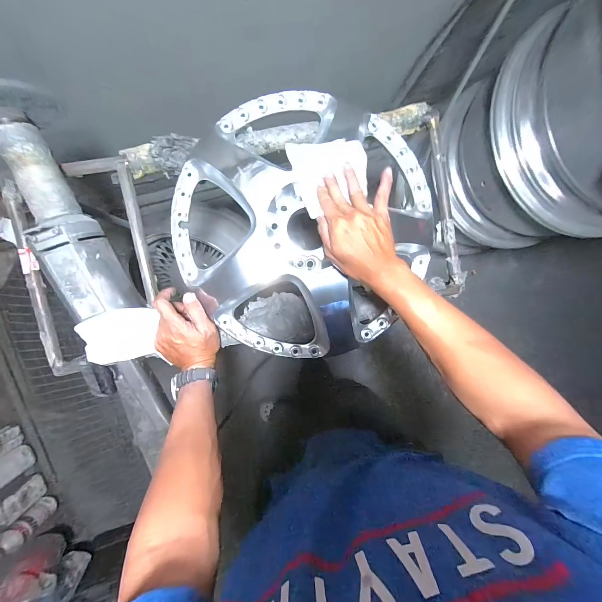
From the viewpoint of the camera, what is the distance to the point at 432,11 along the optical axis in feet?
1.833

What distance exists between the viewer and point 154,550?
0.835 feet

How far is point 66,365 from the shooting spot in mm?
466

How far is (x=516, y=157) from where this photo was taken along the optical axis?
22.31 inches

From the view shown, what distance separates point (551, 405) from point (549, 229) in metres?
0.520

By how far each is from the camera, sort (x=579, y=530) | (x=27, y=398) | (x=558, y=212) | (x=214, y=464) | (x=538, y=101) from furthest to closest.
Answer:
(x=27, y=398) > (x=558, y=212) > (x=538, y=101) > (x=214, y=464) > (x=579, y=530)

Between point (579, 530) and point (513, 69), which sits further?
point (513, 69)

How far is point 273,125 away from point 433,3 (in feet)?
1.403

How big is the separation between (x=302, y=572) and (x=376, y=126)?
1.842 ft

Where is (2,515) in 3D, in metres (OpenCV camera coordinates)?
(-0.985, 0.709, 0.928)

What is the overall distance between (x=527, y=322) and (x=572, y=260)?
351mm

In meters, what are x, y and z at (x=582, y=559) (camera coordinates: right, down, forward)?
(0.171, 0.157, 0.171)

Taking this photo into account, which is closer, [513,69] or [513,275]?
[513,69]

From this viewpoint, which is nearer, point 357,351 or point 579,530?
point 579,530

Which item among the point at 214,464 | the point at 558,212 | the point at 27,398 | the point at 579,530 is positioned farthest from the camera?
the point at 27,398

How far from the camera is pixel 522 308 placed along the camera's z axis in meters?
1.269

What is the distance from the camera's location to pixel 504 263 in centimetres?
121.2

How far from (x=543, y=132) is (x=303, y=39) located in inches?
21.55

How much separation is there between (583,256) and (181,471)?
4.542 feet

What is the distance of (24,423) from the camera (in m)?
1.086

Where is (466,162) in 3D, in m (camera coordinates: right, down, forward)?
(0.410, -0.344, 0.696)

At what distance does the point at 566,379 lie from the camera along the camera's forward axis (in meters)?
1.317

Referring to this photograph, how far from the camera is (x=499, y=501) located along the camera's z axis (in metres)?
0.228
